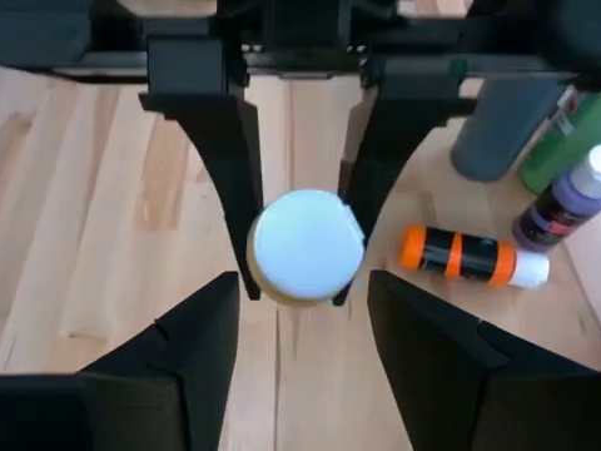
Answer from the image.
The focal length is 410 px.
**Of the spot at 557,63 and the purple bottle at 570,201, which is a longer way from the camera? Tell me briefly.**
My answer is the purple bottle at 570,201.

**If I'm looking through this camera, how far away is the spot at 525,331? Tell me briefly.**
Looks like 30.3cm.

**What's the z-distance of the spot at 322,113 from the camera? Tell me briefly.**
It's about 40.2cm away.

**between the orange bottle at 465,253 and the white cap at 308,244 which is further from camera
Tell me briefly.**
Probably the orange bottle.

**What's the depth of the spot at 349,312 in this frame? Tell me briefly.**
Estimated at 31.2cm.

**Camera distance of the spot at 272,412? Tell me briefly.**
Approximately 28.2cm.

